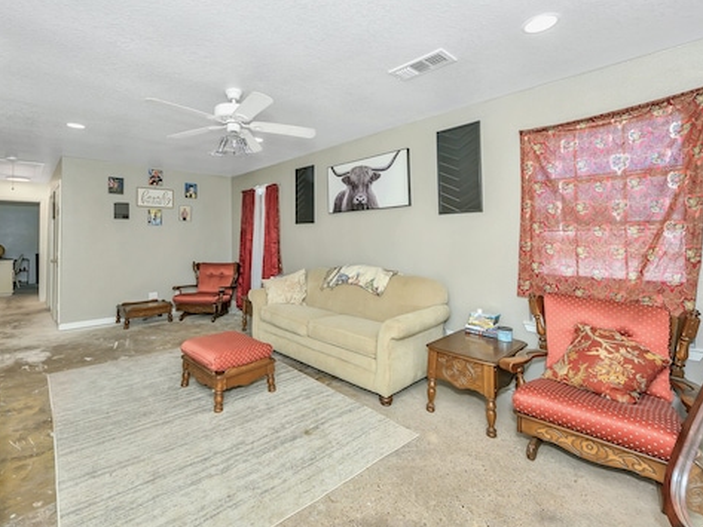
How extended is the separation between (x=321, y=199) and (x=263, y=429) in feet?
9.95

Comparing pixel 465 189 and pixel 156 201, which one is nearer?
pixel 465 189

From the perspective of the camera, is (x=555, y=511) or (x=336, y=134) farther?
(x=336, y=134)

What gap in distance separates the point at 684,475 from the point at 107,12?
3264 mm

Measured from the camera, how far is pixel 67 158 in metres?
4.46

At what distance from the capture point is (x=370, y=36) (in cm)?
203

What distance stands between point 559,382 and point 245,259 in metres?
4.71

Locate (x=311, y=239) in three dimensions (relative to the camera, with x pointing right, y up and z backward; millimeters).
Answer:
(-598, 346, -4853)

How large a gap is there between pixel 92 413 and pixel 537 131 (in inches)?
158

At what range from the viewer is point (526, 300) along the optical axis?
301cm

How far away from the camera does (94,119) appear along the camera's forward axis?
315 centimetres

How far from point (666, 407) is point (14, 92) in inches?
192

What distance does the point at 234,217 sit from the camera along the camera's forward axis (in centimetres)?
627

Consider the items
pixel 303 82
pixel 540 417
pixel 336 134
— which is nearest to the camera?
pixel 540 417

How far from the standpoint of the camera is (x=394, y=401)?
291cm

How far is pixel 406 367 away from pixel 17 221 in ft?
37.0

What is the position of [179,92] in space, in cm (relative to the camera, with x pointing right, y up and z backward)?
(-139, 137, -262)

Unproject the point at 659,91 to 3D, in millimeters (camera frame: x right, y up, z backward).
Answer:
(1946, 1115, -2414)

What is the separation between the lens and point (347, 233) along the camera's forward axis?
438 centimetres

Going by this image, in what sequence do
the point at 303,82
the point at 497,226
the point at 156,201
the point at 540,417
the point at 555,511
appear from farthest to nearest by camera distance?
the point at 156,201, the point at 497,226, the point at 303,82, the point at 540,417, the point at 555,511

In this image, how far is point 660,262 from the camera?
2460mm

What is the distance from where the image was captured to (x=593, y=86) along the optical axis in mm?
2642

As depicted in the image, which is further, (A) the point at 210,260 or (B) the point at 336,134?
(A) the point at 210,260
